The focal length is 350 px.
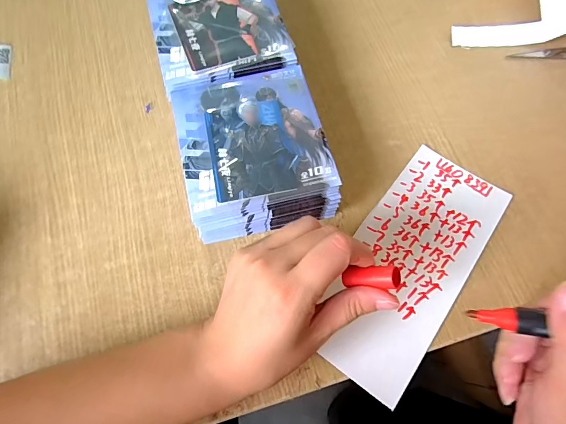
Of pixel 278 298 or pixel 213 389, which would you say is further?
pixel 213 389

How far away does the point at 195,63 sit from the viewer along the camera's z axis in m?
0.331

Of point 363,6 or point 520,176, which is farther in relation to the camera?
point 363,6

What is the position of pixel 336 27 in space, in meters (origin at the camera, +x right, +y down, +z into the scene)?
(0.066, -0.228, 0.428)

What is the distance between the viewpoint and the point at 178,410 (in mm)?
237

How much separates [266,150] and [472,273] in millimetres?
219

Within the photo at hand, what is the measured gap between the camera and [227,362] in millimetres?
235

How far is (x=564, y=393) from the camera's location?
0.587 feet

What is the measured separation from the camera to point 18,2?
0.425 meters

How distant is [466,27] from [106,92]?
42.8cm

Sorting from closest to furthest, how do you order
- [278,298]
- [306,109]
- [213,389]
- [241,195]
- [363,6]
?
[278,298]
[213,389]
[241,195]
[306,109]
[363,6]

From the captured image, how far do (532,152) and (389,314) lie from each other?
22.6 cm

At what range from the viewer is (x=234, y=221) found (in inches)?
12.10

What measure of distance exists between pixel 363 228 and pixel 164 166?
211 millimetres

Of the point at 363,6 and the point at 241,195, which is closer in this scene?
the point at 241,195

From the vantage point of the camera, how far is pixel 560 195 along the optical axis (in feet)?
1.115

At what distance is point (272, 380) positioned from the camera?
23.4 cm

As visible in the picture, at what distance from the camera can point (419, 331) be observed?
0.984 ft

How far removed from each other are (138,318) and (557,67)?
1.704 ft

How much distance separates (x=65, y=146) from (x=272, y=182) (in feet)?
0.759

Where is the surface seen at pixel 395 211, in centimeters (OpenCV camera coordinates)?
(11.0, 0.0, 34.0)

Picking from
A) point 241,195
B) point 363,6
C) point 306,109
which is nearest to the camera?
point 241,195

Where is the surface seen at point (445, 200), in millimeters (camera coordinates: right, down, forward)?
(161, -11, 344)
